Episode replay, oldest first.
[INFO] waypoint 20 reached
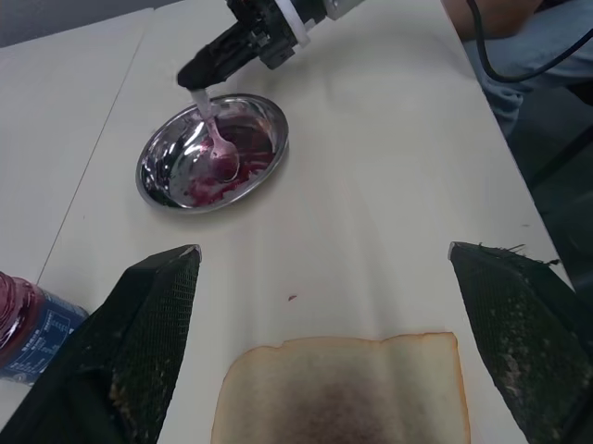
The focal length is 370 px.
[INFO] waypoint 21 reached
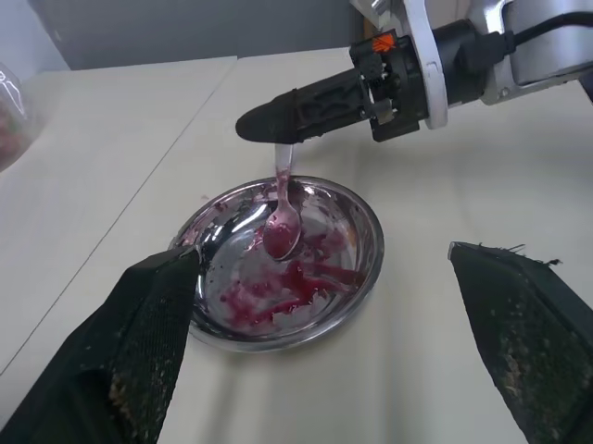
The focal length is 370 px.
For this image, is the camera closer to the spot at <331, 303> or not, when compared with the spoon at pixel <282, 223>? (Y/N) Y
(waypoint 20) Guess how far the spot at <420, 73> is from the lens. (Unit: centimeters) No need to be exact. 33 centimeters
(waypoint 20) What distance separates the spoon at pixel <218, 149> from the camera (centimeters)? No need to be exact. 34 centimeters
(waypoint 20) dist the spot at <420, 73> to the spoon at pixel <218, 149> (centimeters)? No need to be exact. 20 centimeters
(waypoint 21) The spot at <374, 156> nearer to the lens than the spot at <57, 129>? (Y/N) Y
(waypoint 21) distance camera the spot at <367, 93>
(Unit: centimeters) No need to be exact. 21 centimeters
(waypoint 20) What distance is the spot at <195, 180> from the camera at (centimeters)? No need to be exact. 33 centimeters
